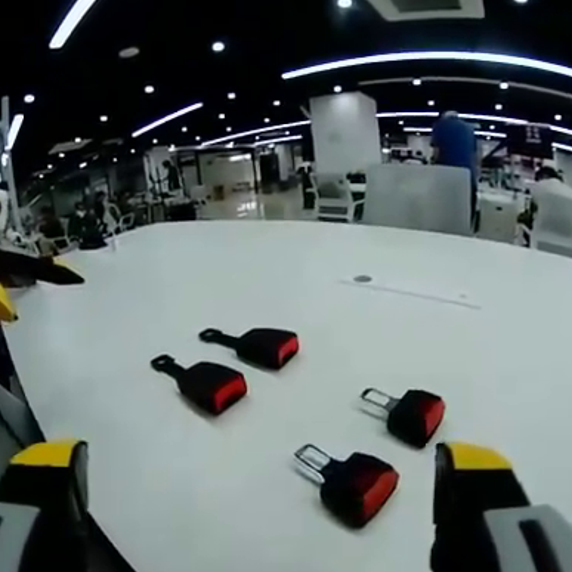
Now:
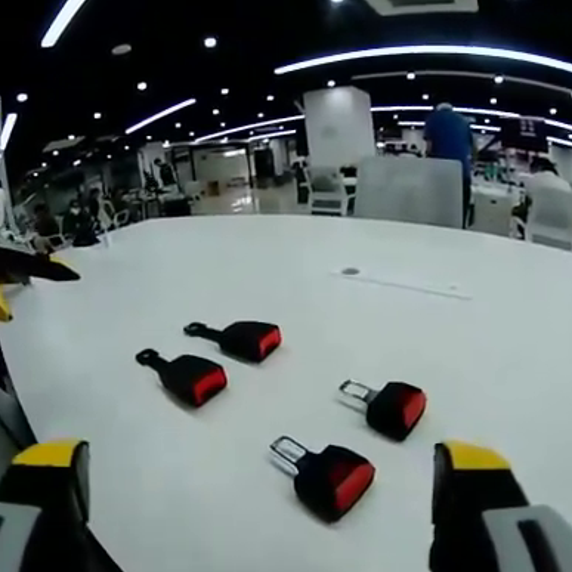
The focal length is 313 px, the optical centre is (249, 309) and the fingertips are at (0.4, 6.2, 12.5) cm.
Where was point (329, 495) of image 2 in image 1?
[355, 502]
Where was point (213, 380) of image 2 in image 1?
[233, 388]
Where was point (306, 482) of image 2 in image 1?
[331, 490]
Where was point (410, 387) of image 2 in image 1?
[429, 395]
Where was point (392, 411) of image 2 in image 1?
[413, 419]
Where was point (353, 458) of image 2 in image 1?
[379, 466]
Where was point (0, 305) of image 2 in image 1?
[5, 305]
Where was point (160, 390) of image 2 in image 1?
[177, 397]
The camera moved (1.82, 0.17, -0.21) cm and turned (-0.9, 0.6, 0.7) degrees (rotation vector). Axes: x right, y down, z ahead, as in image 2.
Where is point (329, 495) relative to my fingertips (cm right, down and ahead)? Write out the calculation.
Match in image 1: (355, 502)
Lens distortion: too large to triangulate
Depth ≈ 18.4 cm
Right of the camera ≈ 5.5 cm
Down from the camera ≈ 12.9 cm
From the fingertips = (right, down, depth) − fingertips = (5.5, 12.9, 18.4) − (0.4, 6.2, 12.5) = (5.1, 6.7, 5.9) cm
Between the fingers? no
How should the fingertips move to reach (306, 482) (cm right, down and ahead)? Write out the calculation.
Match in image 1: (331, 490)
Lens distortion: too large to triangulate
Depth ≈ 20.0 cm
Right of the camera ≈ 4.1 cm
Down from the camera ≈ 12.6 cm
From the fingertips = (right, down, depth) − fingertips = (4.1, 12.6, 20.0) − (0.4, 6.2, 12.5) = (3.7, 6.4, 7.5) cm
Between the fingers? no
